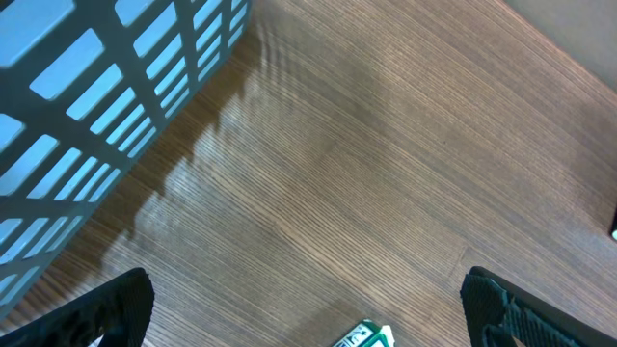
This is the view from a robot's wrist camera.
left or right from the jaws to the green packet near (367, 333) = right
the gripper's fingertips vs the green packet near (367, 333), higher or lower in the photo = higher
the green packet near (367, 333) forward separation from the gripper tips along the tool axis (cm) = 9
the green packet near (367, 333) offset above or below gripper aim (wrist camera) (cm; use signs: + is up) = -15
